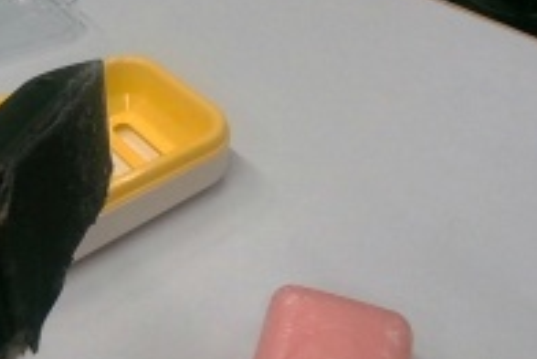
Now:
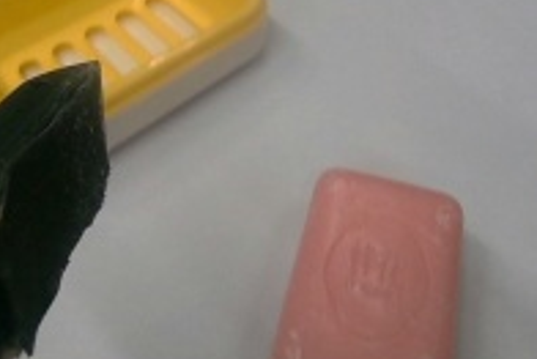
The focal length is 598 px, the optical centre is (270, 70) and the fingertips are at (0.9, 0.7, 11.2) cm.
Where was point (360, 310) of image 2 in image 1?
out of view
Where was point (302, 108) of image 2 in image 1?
[260, 232]
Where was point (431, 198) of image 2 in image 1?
[381, 315]
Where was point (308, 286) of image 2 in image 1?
out of view
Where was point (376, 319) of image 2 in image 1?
out of view
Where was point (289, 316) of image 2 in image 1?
out of view
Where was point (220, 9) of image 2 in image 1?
[185, 136]
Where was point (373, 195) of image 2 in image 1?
[326, 310]
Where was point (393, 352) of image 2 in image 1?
out of view
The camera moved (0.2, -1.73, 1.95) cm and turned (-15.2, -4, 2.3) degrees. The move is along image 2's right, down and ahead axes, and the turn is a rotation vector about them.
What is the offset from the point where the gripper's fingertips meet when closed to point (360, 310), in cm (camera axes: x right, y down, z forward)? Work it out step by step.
In image 1: out of view, so can't triangulate
Estimated depth ≈ 17.9 cm
Right of the camera = (x − centre x) × depth / focal length = (360 − 270) × 17.9 / 598 = 2.7 cm
Down from the camera = (y − centre y) × depth / focal length = (310 − 70) × 17.9 / 598 = 7.2 cm
Offset = (right, down, depth) − fingertips = (2.7, 7.2, 17.9) − (0.9, 0.7, 11.2) = (1.8, 6.5, 6.7) cm
If I closed now, would that point be between the fingertips? no
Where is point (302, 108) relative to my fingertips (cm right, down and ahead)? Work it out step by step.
In image 1: (260, 232)
Lens distortion: small
With the camera's turn undone = (260, 232) rotated by (15.2, 4, -2.3) degrees = (305, 69)
Parallax in y = 69 − 108 = -39 px
Pixels from centre = 69 − 70 = -1 px
Depth = (focal length × move down − pixels from centre × move ahead) / parallax = (598 × (-1.73) − (-1) × 1.95) / (-39) = (-1034.54 − (-1.95)) / (-39) = -1032.59 / (-39) = 26.5 cm
Right of the camera = (x − centre x) × depth / focal length = (302 − 270) × 26.5 / 598 = 1.4 cm
Down from the camera = (y − centre y) × depth / focal length = (108 − 70) × 26.5 / 598 = 1.7 cm
Offset = (right, down, depth) − fingertips = (1.4, 1.7, 26.5) − (0.9, 0.7, 11.2) = (0.5, 1.0, 15.3) cm
If I closed now, would that point be between the fingertips? no
